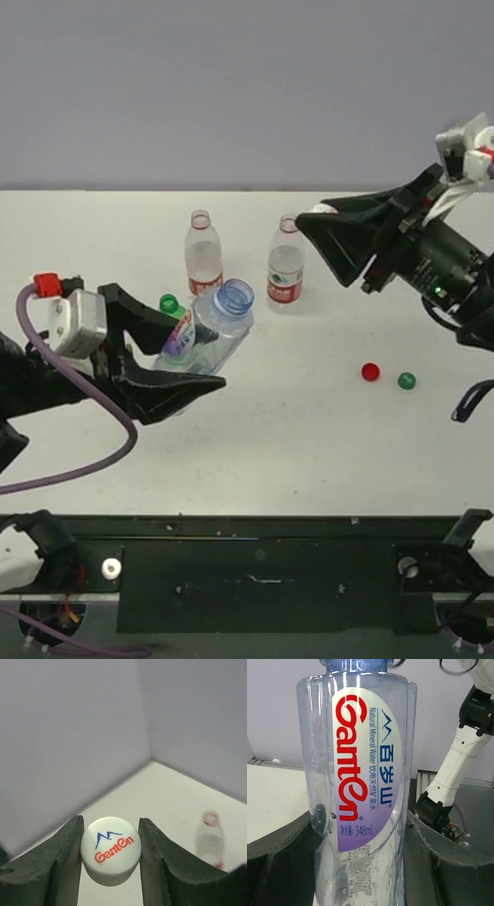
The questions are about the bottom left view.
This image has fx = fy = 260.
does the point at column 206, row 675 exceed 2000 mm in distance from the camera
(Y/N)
N
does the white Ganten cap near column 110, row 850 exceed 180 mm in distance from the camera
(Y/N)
N
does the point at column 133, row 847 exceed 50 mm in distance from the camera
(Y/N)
Y
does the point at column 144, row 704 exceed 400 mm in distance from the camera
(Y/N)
Y
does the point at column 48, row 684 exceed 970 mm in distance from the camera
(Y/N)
N
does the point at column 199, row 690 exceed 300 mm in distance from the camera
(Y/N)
Y
